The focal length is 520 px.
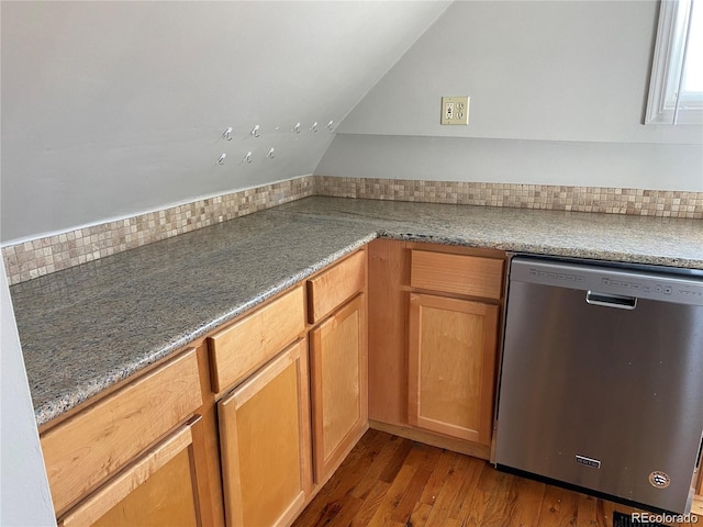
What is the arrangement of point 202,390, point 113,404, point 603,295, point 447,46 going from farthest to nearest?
point 447,46, point 603,295, point 202,390, point 113,404

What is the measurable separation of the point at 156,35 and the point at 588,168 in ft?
5.76

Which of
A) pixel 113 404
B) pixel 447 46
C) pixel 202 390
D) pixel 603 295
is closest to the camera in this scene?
pixel 113 404

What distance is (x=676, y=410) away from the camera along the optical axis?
5.36 feet

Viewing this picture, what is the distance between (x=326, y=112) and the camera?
7.32ft

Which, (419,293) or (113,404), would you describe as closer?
(113,404)

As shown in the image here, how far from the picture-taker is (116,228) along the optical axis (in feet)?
5.37

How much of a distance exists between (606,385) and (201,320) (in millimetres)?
1310

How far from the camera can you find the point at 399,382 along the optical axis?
2.08 m

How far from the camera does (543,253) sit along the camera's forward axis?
170 centimetres

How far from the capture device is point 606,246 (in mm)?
1678

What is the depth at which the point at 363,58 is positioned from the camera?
201cm

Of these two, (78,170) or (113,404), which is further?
(78,170)

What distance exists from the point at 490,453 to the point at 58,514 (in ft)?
5.10

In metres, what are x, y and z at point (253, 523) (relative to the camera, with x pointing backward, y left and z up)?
(-1.42, 0.27, -0.70)

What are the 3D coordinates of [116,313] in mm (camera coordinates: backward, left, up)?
(-1204, 539, -115)

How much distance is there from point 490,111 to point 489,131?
3.1 inches

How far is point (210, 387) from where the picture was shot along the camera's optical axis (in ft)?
3.94

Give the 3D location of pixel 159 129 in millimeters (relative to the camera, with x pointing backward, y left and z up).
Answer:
(-1416, 518, 364)

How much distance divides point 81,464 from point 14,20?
75 centimetres

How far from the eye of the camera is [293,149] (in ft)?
7.46

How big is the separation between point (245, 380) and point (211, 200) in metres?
0.92

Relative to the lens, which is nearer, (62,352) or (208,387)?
(62,352)
